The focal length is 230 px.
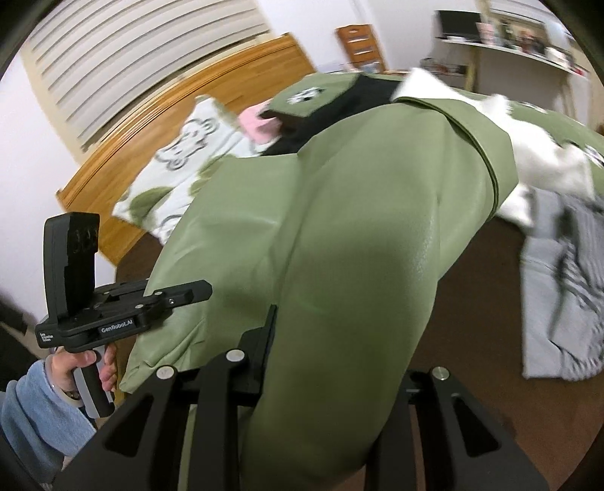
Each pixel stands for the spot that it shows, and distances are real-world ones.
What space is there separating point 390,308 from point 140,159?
1.10 meters

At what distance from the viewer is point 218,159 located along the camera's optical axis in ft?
2.86

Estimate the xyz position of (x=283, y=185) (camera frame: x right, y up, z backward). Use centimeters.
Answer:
(-1.5, 5.7, -19.6)

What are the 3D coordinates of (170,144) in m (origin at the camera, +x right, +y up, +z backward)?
(-0.546, 0.450, -0.796)

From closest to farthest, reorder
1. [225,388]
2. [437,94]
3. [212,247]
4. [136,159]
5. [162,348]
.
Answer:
[225,388]
[162,348]
[212,247]
[437,94]
[136,159]

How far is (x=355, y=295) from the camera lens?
0.07 metres

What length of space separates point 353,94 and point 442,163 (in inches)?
24.28

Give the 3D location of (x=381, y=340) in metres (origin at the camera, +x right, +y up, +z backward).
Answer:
(0.024, -0.026, -0.062)

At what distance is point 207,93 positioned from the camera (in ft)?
2.75

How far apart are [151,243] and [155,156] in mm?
366

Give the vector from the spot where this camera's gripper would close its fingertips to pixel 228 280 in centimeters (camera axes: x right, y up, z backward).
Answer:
(-5.8, 1.3, -5.0)

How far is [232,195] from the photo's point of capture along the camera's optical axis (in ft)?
0.65

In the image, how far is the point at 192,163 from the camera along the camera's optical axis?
2.722 ft

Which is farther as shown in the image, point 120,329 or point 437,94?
point 437,94

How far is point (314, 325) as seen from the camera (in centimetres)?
7.3

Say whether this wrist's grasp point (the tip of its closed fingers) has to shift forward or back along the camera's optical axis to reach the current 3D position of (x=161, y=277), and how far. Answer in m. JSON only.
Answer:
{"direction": "forward", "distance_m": 0.046}

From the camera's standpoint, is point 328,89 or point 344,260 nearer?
point 344,260

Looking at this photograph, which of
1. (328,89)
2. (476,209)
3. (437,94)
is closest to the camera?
(476,209)

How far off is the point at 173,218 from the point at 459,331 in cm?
91.6

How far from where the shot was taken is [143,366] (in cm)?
13.9

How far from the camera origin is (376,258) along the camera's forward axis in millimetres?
71

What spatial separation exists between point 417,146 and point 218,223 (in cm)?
16.2

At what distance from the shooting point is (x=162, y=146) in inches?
32.36

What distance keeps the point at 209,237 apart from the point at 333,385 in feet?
0.54

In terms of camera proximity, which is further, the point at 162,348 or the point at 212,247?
the point at 212,247

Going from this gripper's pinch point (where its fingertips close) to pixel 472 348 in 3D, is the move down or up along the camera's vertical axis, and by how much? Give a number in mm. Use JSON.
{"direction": "down", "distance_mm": 93}

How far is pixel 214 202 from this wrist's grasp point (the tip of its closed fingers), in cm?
13.1
